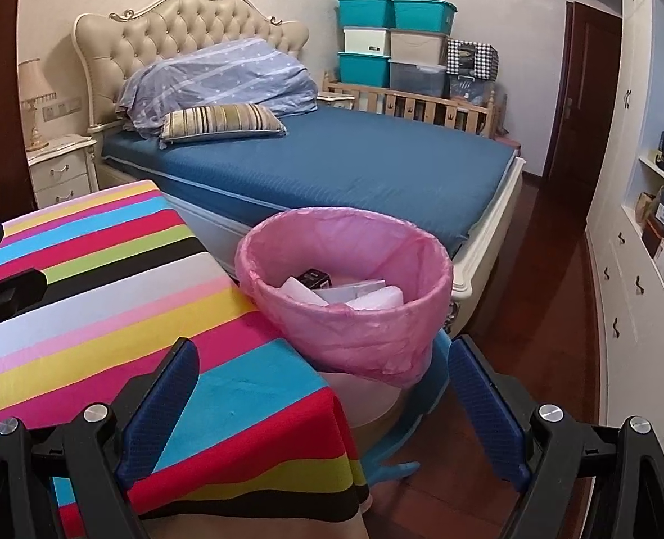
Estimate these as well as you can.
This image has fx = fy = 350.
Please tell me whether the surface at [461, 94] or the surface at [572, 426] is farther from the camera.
surface at [461, 94]
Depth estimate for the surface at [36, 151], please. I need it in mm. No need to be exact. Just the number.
1204
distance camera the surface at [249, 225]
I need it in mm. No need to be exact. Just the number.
1078
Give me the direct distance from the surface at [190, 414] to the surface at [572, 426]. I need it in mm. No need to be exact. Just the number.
234
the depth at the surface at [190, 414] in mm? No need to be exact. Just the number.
222
